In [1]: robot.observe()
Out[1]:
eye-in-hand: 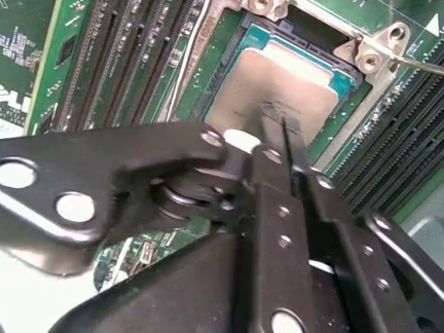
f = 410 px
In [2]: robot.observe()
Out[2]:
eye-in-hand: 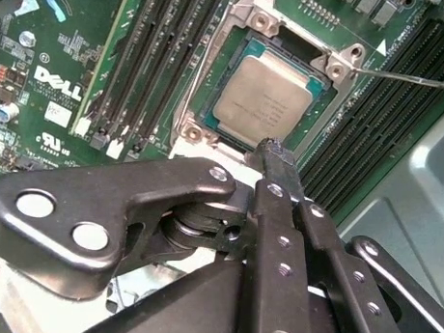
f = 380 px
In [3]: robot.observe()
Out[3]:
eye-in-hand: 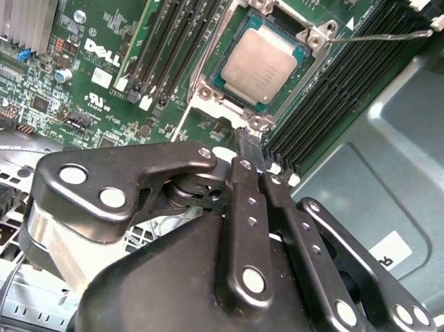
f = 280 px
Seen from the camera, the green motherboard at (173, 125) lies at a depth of 23 cm.
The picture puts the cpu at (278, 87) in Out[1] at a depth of 15 cm.
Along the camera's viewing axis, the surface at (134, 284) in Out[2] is 29 cm out.
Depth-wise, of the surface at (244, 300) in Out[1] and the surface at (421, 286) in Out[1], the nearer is the surface at (244, 300) in Out[1].
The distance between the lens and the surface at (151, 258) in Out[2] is 10 cm.
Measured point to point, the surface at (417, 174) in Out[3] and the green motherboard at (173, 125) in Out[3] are 17 cm apart.
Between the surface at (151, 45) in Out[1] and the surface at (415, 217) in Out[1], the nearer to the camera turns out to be the surface at (151, 45) in Out[1].
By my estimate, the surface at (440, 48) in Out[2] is 19 cm from the camera.
